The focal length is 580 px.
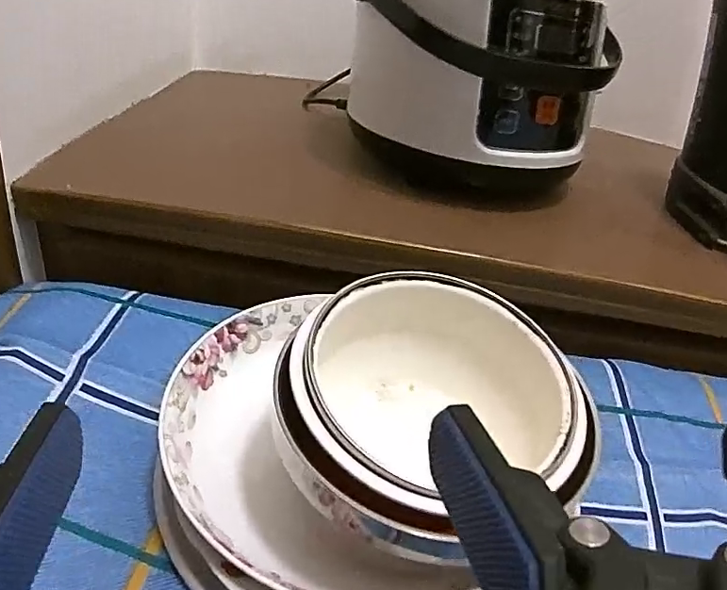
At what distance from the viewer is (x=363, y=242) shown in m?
0.374

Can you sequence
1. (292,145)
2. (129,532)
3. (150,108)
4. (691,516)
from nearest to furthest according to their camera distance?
(129,532)
(691,516)
(292,145)
(150,108)

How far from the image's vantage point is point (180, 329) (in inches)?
13.11

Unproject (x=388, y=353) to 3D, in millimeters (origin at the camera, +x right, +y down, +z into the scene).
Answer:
(11, 26, 259)

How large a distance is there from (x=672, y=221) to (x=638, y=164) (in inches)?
5.95

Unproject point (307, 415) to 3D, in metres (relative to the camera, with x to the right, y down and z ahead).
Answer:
(-0.017, 0.039, 0.186)

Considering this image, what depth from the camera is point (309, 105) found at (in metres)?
0.607

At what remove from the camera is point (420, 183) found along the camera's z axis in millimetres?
458

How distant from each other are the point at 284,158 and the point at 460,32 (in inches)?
7.26

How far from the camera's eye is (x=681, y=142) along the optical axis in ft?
2.296

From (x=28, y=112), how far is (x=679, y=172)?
56.2cm

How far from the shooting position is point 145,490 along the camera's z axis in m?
0.240

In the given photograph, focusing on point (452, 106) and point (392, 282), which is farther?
point (452, 106)

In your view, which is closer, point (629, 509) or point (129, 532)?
point (129, 532)

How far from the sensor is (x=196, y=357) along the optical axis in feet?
0.826

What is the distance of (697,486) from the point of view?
28.2cm

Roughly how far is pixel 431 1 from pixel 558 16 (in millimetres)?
92

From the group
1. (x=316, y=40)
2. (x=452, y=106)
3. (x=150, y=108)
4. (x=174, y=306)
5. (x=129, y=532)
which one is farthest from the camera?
(x=316, y=40)

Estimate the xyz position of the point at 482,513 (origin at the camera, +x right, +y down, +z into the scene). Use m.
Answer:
(0.022, 0.037, 0.094)

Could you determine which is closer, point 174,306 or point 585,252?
point 174,306

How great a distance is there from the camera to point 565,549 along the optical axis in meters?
0.078

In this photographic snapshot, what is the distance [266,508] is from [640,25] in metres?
0.708

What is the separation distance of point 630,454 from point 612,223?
21.7 centimetres
